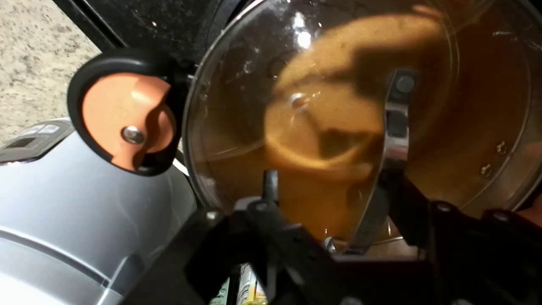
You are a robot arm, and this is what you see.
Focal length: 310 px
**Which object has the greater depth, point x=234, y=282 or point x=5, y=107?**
I'd go with point x=234, y=282.

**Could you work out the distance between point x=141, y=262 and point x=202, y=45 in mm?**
Best guess: 227 millimeters.

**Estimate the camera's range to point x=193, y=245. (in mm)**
99 millimeters.

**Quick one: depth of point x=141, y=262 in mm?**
It's about 312 millimeters away.

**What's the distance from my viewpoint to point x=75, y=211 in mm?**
Point x=75, y=211 sits about 289 millimeters away.

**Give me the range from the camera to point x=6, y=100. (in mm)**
Its depth is about 418 millimeters.

